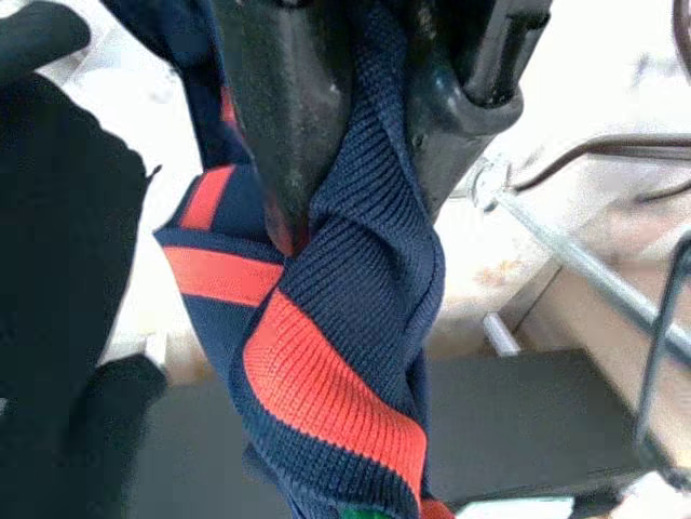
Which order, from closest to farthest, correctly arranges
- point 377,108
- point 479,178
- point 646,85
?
point 377,108
point 479,178
point 646,85

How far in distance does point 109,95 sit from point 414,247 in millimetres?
788

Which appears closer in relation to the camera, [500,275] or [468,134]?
[468,134]

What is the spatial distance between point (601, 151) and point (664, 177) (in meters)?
0.47

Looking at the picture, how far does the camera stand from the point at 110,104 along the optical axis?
69.6cm

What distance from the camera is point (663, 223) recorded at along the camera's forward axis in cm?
121.3

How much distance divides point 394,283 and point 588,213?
1.23 metres

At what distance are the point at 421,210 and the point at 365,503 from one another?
4.0 cm

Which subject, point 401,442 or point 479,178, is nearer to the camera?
point 401,442

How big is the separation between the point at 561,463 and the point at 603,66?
0.83m

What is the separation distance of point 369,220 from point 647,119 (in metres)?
1.15

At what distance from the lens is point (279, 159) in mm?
61

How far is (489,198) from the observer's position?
1.967 feet

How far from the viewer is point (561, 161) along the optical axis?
32.99 inches

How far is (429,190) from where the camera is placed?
0.217 feet

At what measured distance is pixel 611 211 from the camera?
3.688 ft

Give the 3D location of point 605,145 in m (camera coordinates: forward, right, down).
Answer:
(0.755, 0.466, -0.221)

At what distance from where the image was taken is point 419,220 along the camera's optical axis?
0.06 meters

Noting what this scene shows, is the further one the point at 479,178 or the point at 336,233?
the point at 479,178

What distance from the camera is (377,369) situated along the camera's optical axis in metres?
0.06

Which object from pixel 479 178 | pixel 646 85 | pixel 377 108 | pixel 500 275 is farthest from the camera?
pixel 500 275

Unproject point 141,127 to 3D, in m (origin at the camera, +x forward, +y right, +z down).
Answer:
(0.730, -0.348, -0.244)

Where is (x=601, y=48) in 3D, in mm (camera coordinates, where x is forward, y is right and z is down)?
(813, 497, -426)
